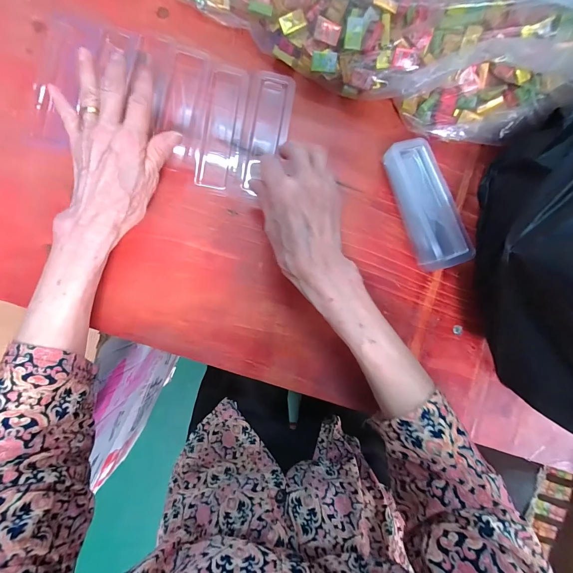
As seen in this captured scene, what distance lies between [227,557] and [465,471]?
20.1 centimetres

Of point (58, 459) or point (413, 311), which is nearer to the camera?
point (58, 459)

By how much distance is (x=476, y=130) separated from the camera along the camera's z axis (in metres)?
0.330

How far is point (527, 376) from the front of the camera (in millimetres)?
246

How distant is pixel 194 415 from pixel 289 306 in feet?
0.953

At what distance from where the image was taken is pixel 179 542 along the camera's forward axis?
0.274 m

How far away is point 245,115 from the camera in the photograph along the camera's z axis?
32.0 centimetres

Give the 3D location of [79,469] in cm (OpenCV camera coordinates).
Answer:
(-18.7, 16.5, 26.8)

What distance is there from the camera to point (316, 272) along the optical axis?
0.245 metres

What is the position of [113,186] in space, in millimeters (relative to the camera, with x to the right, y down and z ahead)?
(-153, -88, 261)

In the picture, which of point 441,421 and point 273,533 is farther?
point 273,533

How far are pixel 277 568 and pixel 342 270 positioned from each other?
0.237 meters

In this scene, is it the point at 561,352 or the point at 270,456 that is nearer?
the point at 561,352

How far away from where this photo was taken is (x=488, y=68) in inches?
12.08

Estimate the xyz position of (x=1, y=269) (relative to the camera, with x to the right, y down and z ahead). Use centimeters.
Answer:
(-28.6, -1.7, 29.8)

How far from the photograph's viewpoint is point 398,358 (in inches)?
9.63

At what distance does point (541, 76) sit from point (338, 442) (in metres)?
0.490

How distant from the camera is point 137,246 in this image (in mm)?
288

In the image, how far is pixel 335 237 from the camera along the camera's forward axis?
0.254m

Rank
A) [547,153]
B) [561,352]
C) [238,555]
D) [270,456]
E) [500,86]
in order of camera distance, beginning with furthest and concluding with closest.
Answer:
[270,456]
[500,86]
[547,153]
[238,555]
[561,352]

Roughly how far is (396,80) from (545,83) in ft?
0.500

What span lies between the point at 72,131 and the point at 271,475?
42.5 cm

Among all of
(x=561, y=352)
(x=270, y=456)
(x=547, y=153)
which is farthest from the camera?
(x=270, y=456)
